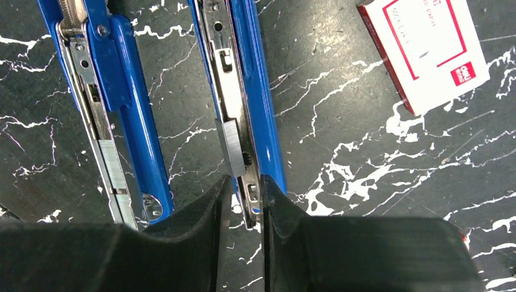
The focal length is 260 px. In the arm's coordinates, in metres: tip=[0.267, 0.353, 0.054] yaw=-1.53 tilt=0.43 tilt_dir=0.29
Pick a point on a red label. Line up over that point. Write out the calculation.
Red label: pixel (463, 74)
Where the gripper would land: (245, 177)
Error right in the image ≈ 0.112 m
Error up in the image ≈ 0.056 m
Image right, in the arm's axes = (cos(yaw), sin(yaw)) = (cos(-1.53), sin(-1.53)) = (0.041, -0.999)
Image up, in the arm's axes = (-sin(yaw), cos(yaw)) = (0.999, 0.041)
Move = error right * image right + error up * image up = 0.112 * (0.041, -0.999) + 0.056 * (0.999, 0.041) = (0.061, -0.110) m
Goal = tip + move = (0.267, 0.353) + (0.061, -0.110) = (0.328, 0.243) m
Distance to move = sqrt(0.061^2 + (-0.110)^2) = 0.126 m
Lined up already (within 0.02 m)? 0.126 >= 0.02, so no
